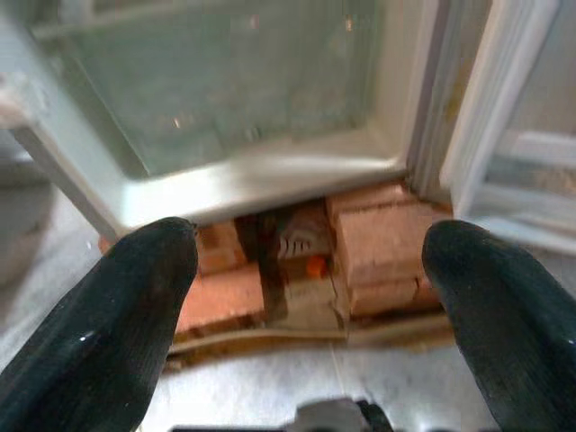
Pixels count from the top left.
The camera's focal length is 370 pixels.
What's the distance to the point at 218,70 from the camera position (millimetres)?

449 mm

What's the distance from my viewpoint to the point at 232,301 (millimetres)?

596 mm

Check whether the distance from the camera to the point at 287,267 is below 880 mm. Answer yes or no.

yes

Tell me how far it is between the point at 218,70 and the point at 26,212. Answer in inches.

27.6 in

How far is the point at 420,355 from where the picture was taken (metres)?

0.579 m

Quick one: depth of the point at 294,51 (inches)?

17.9 in

